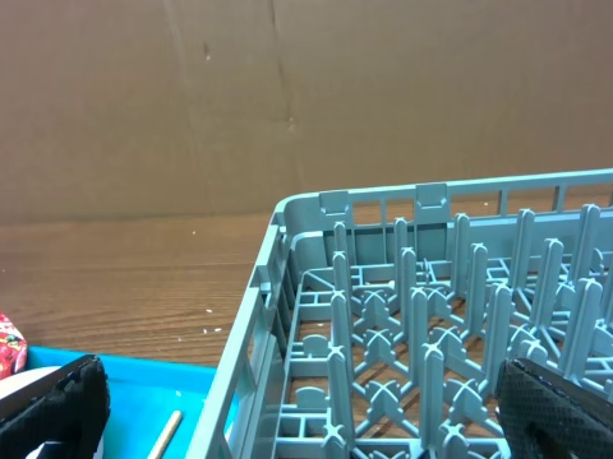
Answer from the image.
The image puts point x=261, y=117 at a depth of 59 cm.
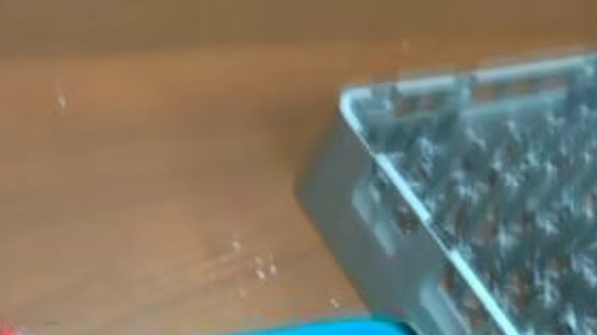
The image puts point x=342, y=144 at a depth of 56 cm.
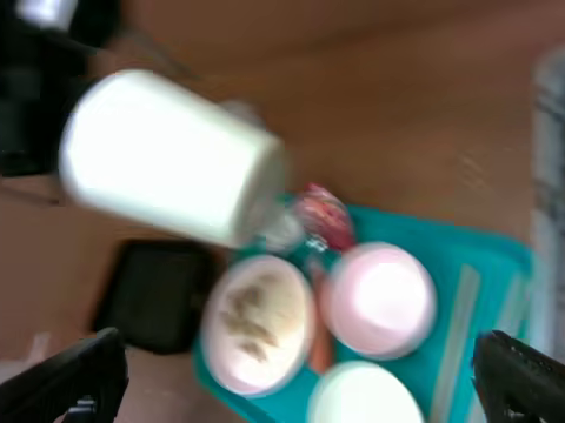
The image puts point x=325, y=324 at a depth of 46 cm.
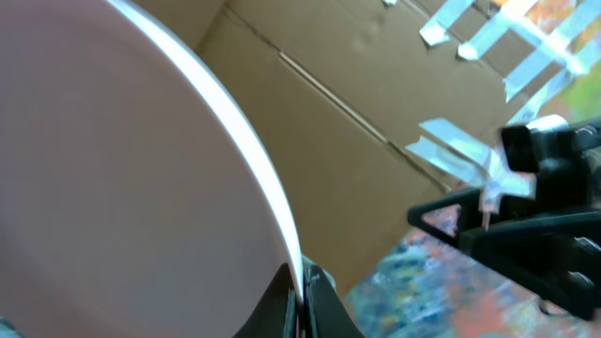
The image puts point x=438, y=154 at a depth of 80 cm.
